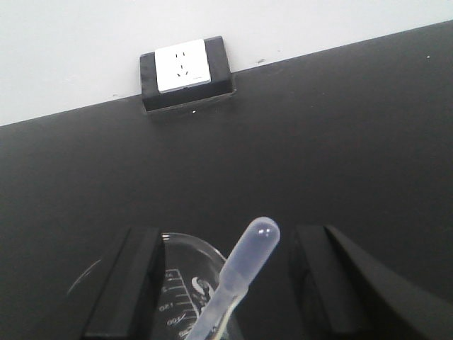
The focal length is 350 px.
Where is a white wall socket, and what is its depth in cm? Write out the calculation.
Location: (181, 63)
Opposite edges: (156, 71), (206, 60)
Apparent span = sqrt((206 - 156)^2 + (71 - 60)^2) = 51 px
Actual span: about 8.7 cm
Distance from the camera = focal length * actual span / apparent span = 350 * 8.7 / 51 = 59.7 cm
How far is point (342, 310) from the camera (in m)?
0.08
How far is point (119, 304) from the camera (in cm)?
7.9
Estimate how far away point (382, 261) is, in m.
0.25
